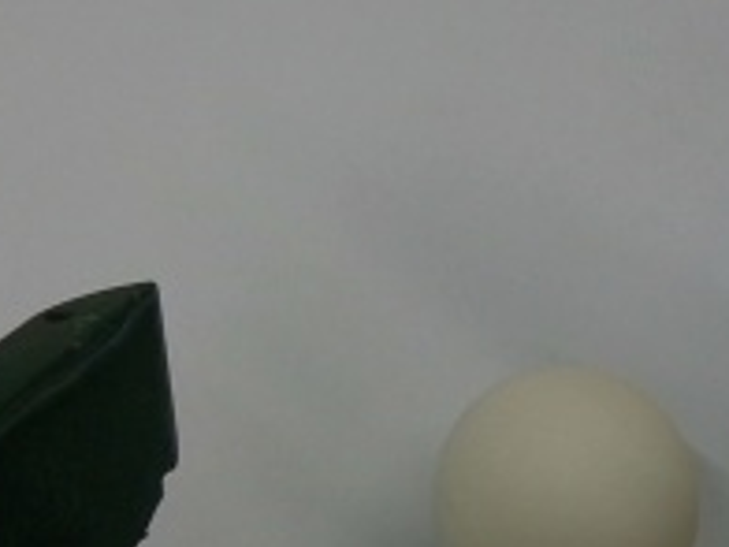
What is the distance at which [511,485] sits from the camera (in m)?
0.112

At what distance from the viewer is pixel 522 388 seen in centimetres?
12.0

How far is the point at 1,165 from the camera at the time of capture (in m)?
0.195

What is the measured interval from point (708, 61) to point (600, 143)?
0.042 metres

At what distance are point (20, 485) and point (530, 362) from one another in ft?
0.352

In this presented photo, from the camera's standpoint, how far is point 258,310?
169 millimetres

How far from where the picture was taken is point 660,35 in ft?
0.662

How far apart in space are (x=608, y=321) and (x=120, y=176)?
0.112m

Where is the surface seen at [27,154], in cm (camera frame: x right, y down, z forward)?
(-7.5, -2.7, 19.6)

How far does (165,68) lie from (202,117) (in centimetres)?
2.0

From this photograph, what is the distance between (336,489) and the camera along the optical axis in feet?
0.486

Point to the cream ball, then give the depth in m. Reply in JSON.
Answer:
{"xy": [567, 500], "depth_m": 0.108}

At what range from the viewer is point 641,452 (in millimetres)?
109

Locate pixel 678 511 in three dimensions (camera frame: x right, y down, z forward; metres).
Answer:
(0.045, 0.034, 0.109)

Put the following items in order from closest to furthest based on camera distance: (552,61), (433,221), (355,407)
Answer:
(355,407) → (433,221) → (552,61)

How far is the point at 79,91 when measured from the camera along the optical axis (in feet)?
0.676

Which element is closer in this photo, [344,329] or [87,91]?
[344,329]

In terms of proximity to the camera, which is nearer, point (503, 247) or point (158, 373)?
point (158, 373)
